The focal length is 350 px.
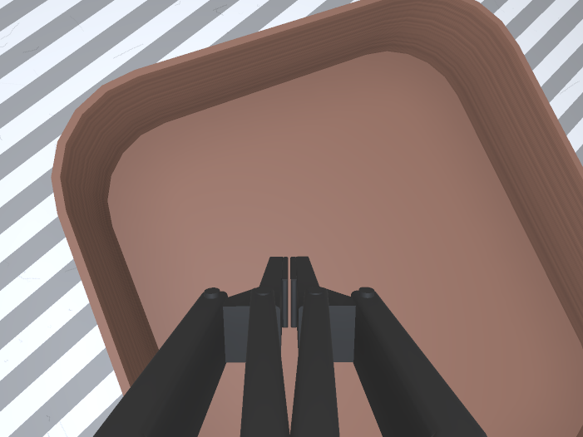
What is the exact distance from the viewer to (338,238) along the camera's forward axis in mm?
215

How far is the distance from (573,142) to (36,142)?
0.352 metres

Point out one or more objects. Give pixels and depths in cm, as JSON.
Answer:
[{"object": "bin", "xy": [353, 184], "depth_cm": 22.2}]

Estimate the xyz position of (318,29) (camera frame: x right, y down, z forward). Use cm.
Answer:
(1.4, -10.0, 18.5)

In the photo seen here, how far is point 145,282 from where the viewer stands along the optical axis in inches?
7.80

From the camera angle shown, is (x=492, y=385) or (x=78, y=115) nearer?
(x=78, y=115)

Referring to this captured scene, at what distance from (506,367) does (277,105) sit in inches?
8.47

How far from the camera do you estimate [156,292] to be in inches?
7.80

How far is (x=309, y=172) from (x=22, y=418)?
20.5cm

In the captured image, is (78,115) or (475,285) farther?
(475,285)

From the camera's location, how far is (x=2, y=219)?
19.7cm

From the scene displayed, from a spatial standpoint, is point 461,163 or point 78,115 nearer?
point 78,115

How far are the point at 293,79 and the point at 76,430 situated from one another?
0.236 meters

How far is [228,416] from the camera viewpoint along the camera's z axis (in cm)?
19.3

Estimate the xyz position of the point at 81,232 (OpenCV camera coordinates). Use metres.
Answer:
(-0.093, 0.006, 0.156)

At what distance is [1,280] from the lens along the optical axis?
0.192 meters

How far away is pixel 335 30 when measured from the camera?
0.193 metres

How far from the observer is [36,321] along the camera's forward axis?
0.191 metres
